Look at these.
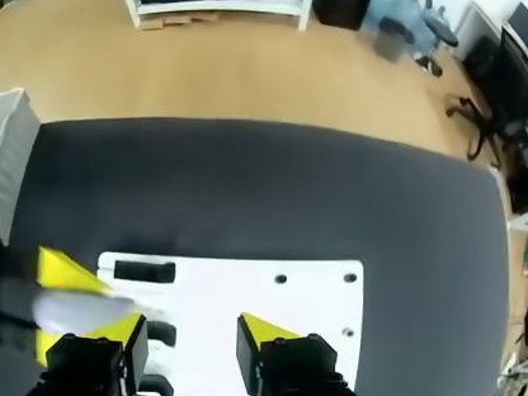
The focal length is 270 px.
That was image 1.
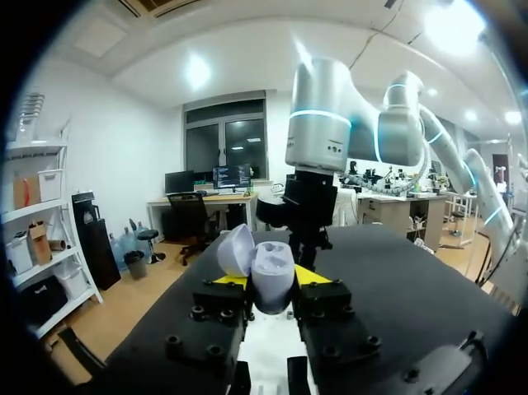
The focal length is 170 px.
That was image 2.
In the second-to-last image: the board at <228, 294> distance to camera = 10.3in.
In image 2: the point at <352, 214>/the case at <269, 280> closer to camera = The case at <269, 280>.
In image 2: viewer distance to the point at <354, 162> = 76.4in.
